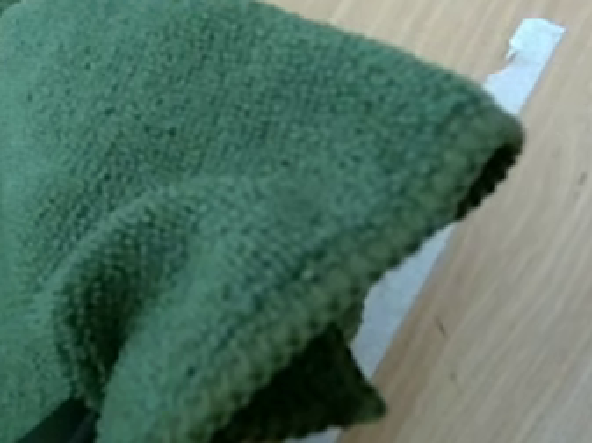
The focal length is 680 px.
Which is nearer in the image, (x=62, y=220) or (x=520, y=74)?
(x=62, y=220)

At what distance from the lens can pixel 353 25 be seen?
0.707 ft

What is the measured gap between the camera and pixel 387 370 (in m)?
0.19

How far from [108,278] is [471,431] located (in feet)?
0.41

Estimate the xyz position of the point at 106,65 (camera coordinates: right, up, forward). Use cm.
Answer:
(-3.3, 2.7, 11.6)

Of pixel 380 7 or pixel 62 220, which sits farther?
pixel 380 7

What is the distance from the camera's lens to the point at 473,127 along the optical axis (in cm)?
8.6

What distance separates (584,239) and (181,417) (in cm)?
14.8

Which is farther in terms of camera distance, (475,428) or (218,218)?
(475,428)

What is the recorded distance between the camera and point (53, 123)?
11.8 cm

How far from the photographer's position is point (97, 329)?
0.10m

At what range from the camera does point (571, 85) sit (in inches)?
8.03

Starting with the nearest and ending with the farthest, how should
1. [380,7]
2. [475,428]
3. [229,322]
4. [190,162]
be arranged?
1. [229,322]
2. [190,162]
3. [475,428]
4. [380,7]

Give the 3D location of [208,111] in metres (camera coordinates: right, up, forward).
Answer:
(-0.014, 0.017, 0.105)

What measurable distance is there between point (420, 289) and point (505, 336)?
0.084 feet

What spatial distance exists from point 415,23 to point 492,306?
0.289 feet

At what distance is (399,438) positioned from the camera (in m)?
0.19

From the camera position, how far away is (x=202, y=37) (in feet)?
0.36

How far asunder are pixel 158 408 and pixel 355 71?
0.05m

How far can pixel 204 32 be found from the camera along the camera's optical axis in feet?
0.36

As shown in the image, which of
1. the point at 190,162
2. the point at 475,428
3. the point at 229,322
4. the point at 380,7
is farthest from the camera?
the point at 380,7

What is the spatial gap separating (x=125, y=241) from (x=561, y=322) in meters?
0.14

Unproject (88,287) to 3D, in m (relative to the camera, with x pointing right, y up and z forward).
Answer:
(-0.031, -0.010, 0.098)
